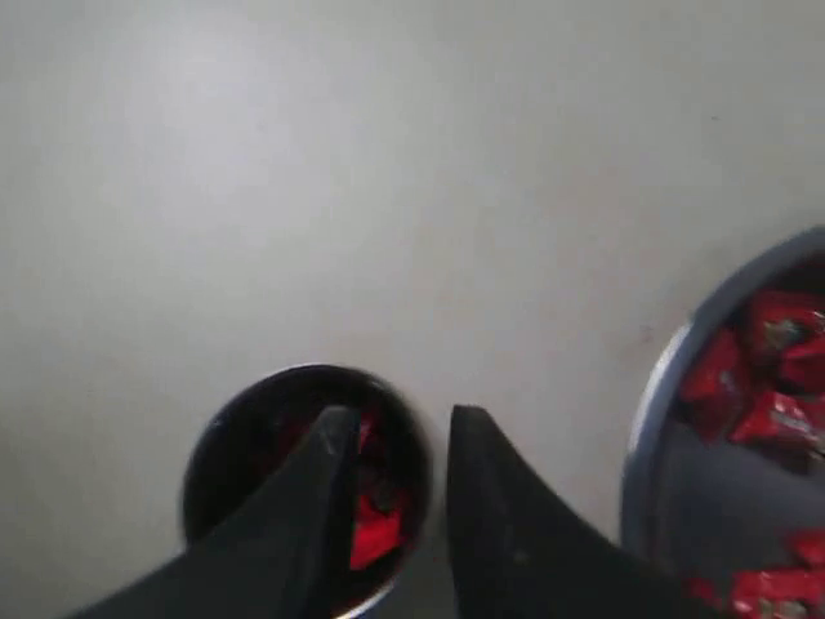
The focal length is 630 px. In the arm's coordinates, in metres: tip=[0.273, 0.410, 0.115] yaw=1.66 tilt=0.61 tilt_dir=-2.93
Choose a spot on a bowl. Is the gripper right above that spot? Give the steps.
Bowl: pixel (645, 427)
Going straight down, the gripper lands at: (421, 449)
Gap right in the image ≈ 0.071 m
Gap up in the image ≈ 0.009 m
Image right, in the arm's axes = (cos(yaw), sin(yaw)) = (cos(1.66), sin(1.66)) = (-0.089, 0.996)
Image up, in the arm's axes = (-sin(yaw), cos(yaw)) = (-0.996, -0.089)
Move = gap right * image right + gap up * image up = 0.071 * (-0.089, 0.996) + 0.009 * (-0.996, -0.089) = (-0.015, 0.070) m
Target = tip + move = (0.273, 0.410) + (-0.015, 0.070) = (0.258, 0.480) m
Distance to move = sqrt((-0.015)^2 + 0.070^2) = 0.072 m
Lined up (within 0.02 m)? 0.072 >= 0.02, so no
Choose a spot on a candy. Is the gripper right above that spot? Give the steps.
Candy: pixel (377, 531)
Going straight down, the gripper lands at: (421, 449)
Gap right in the image ≈ -0.013 m
Gap up in the image ≈ -0.023 m
Image right, in the arm's axes = (cos(yaw), sin(yaw)) = (cos(1.66), sin(1.66)) = (-0.089, 0.996)
Image up, in the arm's axes = (-sin(yaw), cos(yaw)) = (-0.996, -0.089)
Move = gap right * image right + gap up * image up = -0.013 * (-0.089, 0.996) + (-0.023) * (-0.996, -0.089) = (0.024, -0.011) m
Target = tip + move = (0.273, 0.410) + (0.024, -0.011) = (0.297, 0.399) m
Distance to move = sqrt(0.024^2 + (-0.011)^2) = 0.026 m
Lined up (within 0.02 m)? 0.026 >= 0.02, so no
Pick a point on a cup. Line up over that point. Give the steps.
Cup: pixel (208, 451)
Going straight down, the gripper lands at: (421, 449)
Gap right in the image ≈ -0.057 m
Gap up in the image ≈ -0.001 m
Image right, in the arm's axes = (cos(yaw), sin(yaw)) = (cos(1.66), sin(1.66)) = (-0.089, 0.996)
Image up, in the arm's axes = (-sin(yaw), cos(yaw)) = (-0.996, -0.089)
Move = gap right * image right + gap up * image up = -0.057 * (-0.089, 0.996) + (-0.001) * (-0.996, -0.089) = (0.006, -0.057) m
Target = tip + move = (0.273, 0.410) + (0.006, -0.057) = (0.279, 0.353) m
Distance to move = sqrt(0.006^2 + (-0.057)^2) = 0.057 m
Already lined up (within 0.02 m)? 0.057 >= 0.02, so no
